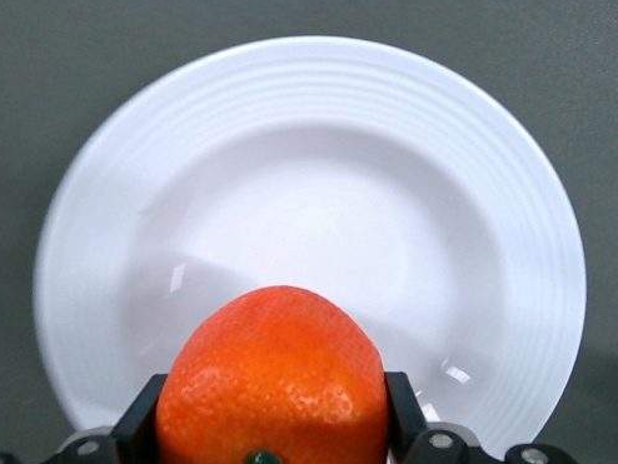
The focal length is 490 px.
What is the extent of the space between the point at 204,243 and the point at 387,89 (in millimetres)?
101

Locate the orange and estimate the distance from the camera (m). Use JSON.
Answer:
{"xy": [270, 377], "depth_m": 0.121}

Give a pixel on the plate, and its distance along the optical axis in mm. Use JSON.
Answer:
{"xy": [320, 176], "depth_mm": 208}

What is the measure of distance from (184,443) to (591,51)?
21.5cm

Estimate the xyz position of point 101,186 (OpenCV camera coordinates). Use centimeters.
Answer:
(-8.6, -1.9, 20.2)

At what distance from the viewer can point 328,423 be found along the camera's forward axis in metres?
0.12

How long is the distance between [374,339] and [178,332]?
0.298ft

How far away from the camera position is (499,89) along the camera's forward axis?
0.21m

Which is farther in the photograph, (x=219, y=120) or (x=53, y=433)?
(x=53, y=433)

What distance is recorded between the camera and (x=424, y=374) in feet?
0.74

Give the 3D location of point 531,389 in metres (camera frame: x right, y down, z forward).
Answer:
(0.099, 0.071, 0.215)

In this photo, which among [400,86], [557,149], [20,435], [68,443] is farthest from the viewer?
[20,435]

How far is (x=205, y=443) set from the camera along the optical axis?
0.385 feet

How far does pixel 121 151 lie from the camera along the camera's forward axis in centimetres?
19.8

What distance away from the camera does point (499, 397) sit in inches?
8.54

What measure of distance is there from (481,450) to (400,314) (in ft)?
0.35

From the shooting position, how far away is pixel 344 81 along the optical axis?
190 millimetres

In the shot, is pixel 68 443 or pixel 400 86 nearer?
pixel 68 443

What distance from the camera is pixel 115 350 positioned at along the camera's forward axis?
217 millimetres
